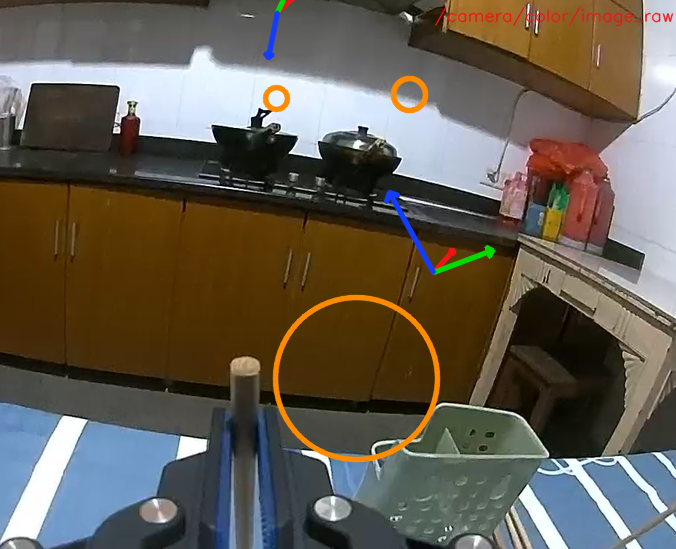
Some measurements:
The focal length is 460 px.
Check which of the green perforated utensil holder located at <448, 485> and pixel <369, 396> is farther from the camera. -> Pixel <369, 396>.
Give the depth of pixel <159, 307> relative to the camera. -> 4.6 ft.
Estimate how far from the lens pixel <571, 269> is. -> 4.1 ft.
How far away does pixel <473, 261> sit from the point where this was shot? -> 5.2 ft.
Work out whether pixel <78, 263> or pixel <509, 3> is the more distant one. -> Pixel <509, 3>.
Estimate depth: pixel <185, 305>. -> 4.7 ft.
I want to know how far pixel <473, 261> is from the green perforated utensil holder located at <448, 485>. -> 4.5 ft.
